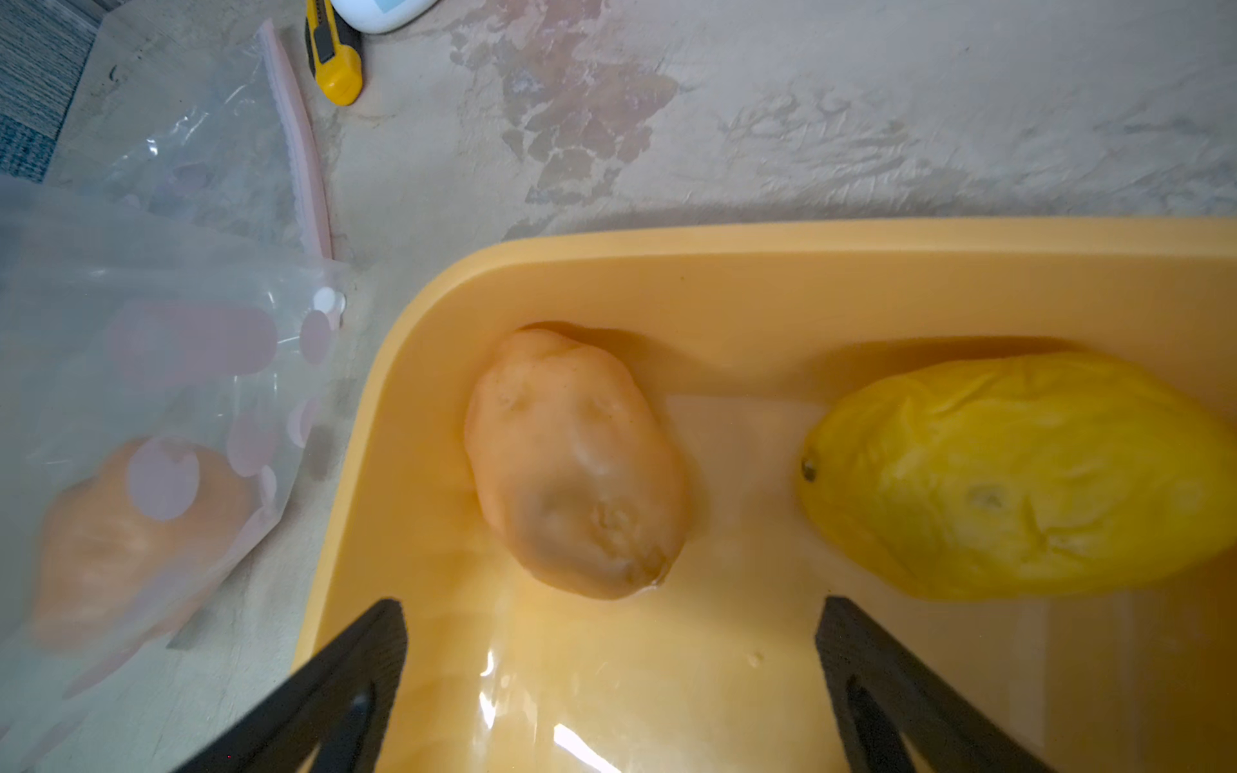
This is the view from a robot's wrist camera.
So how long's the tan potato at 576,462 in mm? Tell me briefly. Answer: Approximately 91 mm.
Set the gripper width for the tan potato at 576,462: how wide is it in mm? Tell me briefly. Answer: Something like 63 mm.
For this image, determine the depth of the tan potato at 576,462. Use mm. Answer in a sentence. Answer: The tan potato at 576,462 sits about 133 mm away.
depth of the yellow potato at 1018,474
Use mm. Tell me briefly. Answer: Roughly 97 mm from the viewpoint.
